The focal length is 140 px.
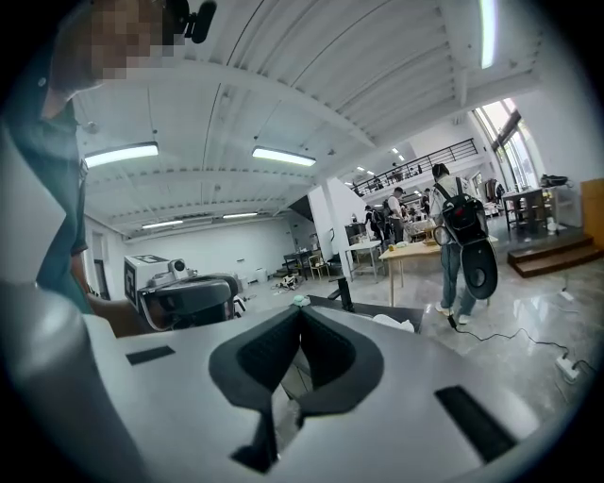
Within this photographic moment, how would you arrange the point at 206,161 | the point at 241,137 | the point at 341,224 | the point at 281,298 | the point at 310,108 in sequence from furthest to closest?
1. the point at 341,224
2. the point at 281,298
3. the point at 206,161
4. the point at 241,137
5. the point at 310,108

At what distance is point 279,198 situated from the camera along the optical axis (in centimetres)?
485.6

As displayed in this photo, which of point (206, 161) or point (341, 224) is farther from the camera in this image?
point (341, 224)

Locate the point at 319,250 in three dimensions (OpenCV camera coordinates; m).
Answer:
(0.515, 0.414, 4.576)

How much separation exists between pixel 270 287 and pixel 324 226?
101.45 inches

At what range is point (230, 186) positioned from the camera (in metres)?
3.09

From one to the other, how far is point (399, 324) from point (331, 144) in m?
2.98

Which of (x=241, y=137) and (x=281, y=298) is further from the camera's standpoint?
(x=281, y=298)

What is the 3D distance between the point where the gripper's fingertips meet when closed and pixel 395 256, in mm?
1856

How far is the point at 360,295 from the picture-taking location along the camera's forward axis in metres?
2.29

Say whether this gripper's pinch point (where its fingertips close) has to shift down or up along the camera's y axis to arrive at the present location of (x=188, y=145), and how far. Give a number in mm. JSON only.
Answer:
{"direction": "up", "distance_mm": 1354}

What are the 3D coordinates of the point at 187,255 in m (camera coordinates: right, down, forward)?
(-3.907, 0.587, 3.984)

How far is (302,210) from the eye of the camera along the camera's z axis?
16.686ft

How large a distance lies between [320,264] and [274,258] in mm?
2094

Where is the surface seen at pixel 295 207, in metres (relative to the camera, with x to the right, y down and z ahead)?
(-0.283, -1.127, 5.126)

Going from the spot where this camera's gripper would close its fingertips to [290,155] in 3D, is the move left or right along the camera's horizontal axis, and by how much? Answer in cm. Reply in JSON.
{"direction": "left", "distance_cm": 20.3}

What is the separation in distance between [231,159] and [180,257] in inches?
153.46

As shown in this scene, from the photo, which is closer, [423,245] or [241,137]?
[423,245]

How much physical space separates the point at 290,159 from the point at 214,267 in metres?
4.27

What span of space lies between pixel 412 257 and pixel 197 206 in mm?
4845

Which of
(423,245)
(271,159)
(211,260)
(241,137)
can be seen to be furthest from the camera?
(211,260)

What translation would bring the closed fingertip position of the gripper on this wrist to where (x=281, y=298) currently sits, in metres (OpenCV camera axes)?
(-0.506, 1.376, 3.053)

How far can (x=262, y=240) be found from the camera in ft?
16.85

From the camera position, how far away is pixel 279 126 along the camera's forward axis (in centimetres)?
174.8

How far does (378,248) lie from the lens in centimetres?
284.4

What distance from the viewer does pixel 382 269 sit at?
2900 millimetres

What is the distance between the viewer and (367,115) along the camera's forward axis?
68.75 inches
